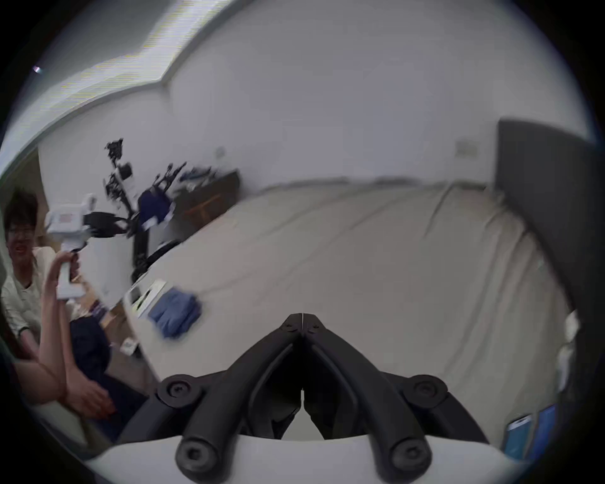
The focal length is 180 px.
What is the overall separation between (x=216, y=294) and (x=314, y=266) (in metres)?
0.359

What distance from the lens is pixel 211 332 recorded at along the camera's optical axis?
1.426ft

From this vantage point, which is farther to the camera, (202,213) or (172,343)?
(202,213)

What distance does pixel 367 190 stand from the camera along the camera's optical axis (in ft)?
3.471

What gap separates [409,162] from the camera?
1011 mm

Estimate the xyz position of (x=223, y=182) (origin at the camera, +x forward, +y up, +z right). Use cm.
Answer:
(160.5, 59.2, -78.0)

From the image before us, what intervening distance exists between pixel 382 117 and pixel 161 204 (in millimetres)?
1747

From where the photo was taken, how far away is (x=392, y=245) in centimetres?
58.3

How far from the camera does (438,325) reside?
0.310m

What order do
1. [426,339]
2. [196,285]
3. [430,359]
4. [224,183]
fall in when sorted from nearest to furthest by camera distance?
1. [430,359]
2. [426,339]
3. [196,285]
4. [224,183]

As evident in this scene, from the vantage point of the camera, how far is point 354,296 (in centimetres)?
45.4

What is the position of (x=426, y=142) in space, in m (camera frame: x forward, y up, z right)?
(0.867, 0.654, 0.809)

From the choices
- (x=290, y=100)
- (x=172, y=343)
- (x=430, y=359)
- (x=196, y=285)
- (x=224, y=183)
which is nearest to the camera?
(x=430, y=359)

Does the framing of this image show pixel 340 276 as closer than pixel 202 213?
Yes

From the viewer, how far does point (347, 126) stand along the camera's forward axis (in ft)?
3.487

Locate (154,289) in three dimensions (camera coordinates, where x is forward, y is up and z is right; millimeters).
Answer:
(664, -230, -724)

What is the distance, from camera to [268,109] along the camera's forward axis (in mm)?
1204

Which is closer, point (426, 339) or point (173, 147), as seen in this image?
point (426, 339)

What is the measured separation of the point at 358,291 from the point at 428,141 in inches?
43.70

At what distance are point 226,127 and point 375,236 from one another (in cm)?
174.5

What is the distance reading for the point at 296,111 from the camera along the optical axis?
113.7cm

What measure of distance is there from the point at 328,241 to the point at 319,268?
150mm

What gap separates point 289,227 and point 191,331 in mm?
610
